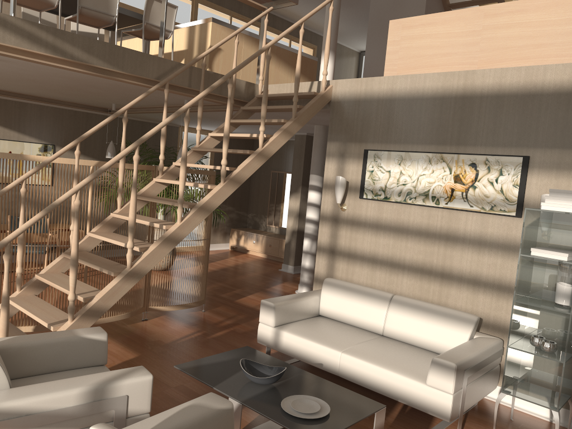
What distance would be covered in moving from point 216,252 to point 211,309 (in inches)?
162

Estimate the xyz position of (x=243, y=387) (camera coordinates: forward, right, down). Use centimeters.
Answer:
(316, -27, 110)

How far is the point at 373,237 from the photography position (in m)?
4.84

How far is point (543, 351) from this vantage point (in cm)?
335

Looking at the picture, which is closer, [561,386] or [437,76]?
[561,386]

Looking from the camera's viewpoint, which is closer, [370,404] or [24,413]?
[24,413]

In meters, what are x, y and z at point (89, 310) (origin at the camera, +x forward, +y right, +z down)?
(3.45, -1.37, 0.67)

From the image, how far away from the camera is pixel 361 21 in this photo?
10673mm

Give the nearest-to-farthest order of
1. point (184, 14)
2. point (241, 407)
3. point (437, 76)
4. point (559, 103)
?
point (241, 407) < point (559, 103) < point (437, 76) < point (184, 14)

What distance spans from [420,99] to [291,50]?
12.0 feet

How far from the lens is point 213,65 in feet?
21.6

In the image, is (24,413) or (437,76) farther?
(437,76)

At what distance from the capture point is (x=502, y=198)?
4.02 m

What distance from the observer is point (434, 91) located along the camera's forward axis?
4.42m

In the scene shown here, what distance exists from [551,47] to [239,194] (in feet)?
24.1

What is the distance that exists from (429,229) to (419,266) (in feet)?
1.14

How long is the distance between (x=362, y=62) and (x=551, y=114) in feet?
32.4

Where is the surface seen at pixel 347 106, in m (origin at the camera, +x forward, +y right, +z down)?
(5.05, 0.63, -1.10)

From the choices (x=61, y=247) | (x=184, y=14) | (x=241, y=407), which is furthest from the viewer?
(x=184, y=14)

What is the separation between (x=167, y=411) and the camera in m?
2.21

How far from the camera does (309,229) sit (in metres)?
7.01

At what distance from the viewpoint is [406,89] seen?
4608mm

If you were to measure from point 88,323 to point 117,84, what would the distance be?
2927 millimetres
